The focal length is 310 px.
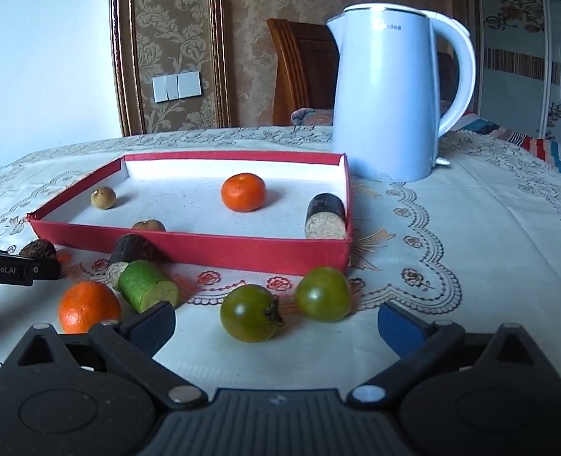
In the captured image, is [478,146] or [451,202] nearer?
[451,202]

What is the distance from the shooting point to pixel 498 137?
60.83 inches

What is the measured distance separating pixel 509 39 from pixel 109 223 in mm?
3768

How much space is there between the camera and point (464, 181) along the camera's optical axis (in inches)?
14.92

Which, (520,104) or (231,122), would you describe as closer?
(231,122)

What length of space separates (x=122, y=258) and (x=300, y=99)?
1.146 metres

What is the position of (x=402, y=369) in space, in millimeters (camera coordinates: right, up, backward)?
(29, -33, -65)

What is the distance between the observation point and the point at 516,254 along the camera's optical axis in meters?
0.230

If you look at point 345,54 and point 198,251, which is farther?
point 345,54

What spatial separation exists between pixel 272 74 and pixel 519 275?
4.168ft

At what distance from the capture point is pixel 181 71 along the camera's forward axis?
96.2 centimetres

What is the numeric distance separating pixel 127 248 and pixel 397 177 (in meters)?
0.325

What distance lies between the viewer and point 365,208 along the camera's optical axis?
0.315m

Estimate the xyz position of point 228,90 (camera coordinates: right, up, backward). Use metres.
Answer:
(-0.198, 0.527, -1.114)

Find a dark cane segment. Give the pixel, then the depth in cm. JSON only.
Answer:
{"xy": [129, 252], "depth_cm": 20.6}

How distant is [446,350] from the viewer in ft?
0.232

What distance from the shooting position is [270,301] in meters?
0.168

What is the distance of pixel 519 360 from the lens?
62mm

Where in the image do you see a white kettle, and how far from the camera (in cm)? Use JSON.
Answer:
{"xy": [392, 92], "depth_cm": 34.5}
